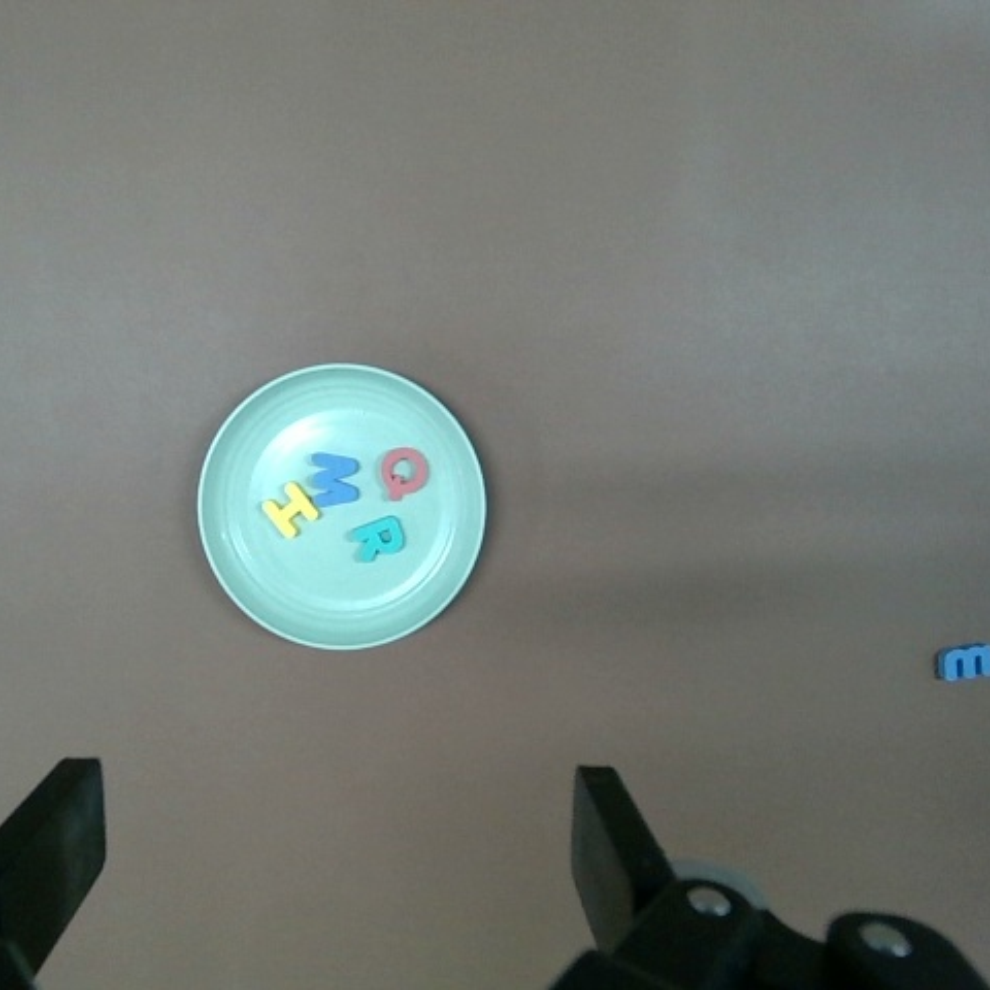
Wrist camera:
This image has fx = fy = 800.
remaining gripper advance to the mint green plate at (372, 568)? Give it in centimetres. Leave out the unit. 41.2
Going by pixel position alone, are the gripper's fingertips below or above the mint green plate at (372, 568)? Below.
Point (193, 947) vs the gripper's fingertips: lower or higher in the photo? Lower.
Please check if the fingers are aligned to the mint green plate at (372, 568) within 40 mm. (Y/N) Y.
